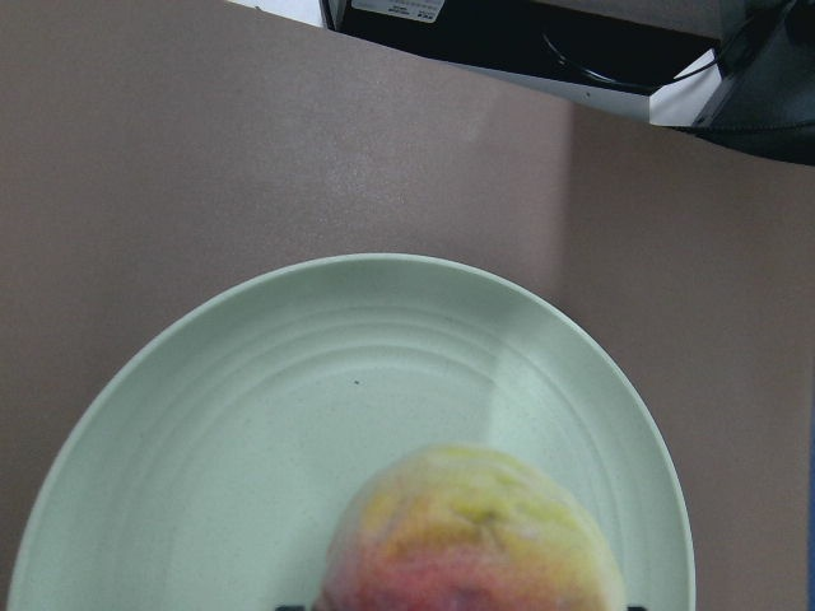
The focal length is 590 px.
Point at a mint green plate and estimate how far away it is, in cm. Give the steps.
Position in the image: (201, 483)
Opposite edges: (73, 432), (659, 432)
Size in the image = 659 - 73 = 586 px
Physical size ≈ 20.3 cm
Distance from the camera = focal length · physical size / size in the image = 590 · 20.3 / 586 = 20.4 cm
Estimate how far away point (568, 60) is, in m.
0.374
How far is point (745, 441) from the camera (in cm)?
27.2
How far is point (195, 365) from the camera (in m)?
0.197
